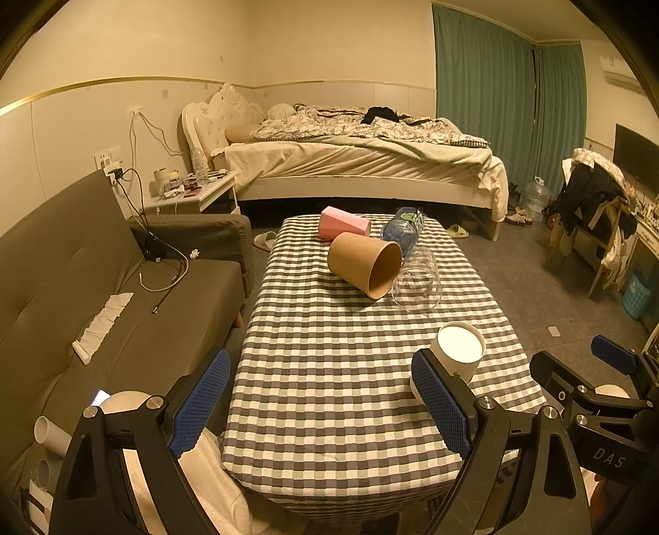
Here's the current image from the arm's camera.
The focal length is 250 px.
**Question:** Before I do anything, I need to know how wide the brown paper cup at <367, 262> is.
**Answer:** 7.5 centimeters

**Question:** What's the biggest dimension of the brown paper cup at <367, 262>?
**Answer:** 11.7 centimeters

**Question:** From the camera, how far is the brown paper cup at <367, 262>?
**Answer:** 34.3 centimeters

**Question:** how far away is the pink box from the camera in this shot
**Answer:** 49.6 centimeters

